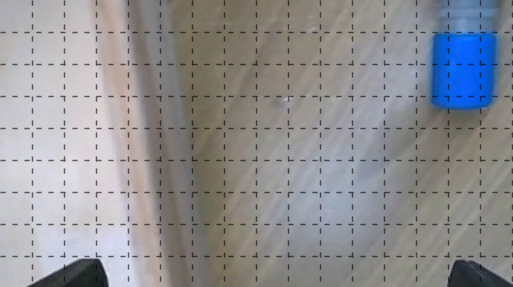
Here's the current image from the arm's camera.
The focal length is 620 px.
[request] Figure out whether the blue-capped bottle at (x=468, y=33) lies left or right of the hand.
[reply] right
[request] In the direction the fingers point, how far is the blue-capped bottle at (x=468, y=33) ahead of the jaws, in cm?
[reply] about 13.2 cm
